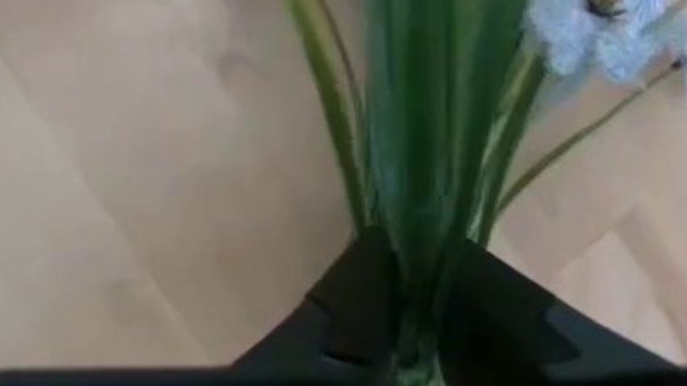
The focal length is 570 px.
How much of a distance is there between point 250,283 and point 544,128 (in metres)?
0.106

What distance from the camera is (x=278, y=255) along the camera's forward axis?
0.167 meters

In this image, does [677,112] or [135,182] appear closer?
[135,182]

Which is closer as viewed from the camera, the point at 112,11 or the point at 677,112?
the point at 112,11

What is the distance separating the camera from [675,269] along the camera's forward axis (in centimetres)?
19.1

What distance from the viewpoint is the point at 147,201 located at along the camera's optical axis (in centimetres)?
16.1

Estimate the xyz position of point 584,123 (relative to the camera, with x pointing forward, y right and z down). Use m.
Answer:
(0.186, 0.081, -0.024)

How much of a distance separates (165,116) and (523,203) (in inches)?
4.50

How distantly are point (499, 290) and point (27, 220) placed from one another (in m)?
0.132

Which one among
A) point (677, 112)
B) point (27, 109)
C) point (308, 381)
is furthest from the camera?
point (677, 112)

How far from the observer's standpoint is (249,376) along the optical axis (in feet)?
0.116

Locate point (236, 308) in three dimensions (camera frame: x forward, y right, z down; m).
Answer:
(0.165, -0.030, 0.033)

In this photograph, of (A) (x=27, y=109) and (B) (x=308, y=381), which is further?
(A) (x=27, y=109)

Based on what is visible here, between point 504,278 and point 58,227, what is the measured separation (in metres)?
0.126

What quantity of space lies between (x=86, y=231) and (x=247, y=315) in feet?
0.165

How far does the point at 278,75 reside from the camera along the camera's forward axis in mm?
168

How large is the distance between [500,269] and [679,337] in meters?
0.144

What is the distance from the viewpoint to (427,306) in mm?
102

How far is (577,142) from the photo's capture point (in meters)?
0.186

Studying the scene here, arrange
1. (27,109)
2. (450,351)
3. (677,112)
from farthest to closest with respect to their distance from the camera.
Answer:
(677,112) > (27,109) > (450,351)

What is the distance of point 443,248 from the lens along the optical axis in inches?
3.79

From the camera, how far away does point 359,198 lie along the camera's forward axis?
169 mm

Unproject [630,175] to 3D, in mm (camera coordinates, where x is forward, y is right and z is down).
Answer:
(189, 98, -6)
